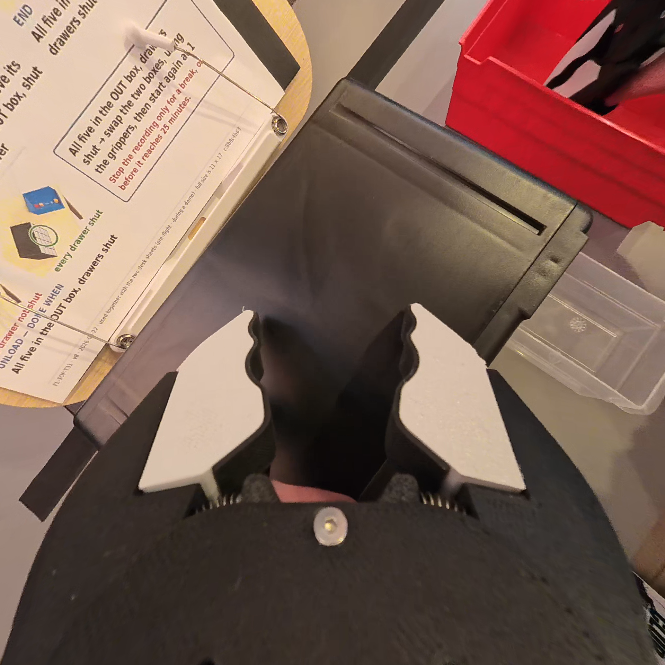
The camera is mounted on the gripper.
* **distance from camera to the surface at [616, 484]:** 31.1 cm
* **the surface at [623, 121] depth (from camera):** 35.3 cm
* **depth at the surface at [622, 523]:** 30.6 cm
